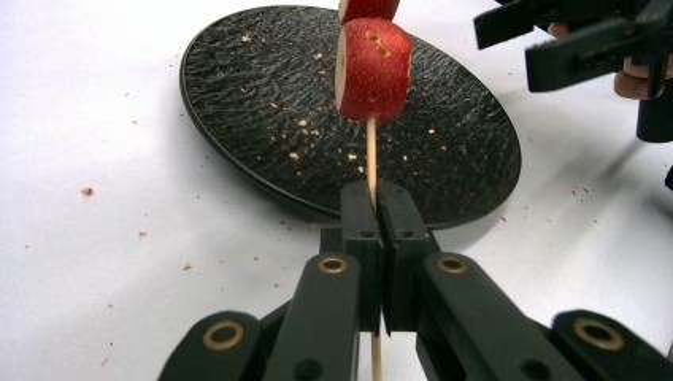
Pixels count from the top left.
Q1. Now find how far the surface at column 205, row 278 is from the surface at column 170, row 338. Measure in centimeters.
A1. 2.4 centimeters.

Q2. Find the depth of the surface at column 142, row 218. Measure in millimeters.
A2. 145 millimeters.

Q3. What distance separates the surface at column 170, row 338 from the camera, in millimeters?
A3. 119 millimeters.

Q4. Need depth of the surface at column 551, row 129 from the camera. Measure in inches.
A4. 11.4 inches.

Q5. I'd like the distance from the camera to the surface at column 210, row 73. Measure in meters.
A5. 0.189 meters.

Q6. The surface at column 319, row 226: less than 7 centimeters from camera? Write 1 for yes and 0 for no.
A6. 0

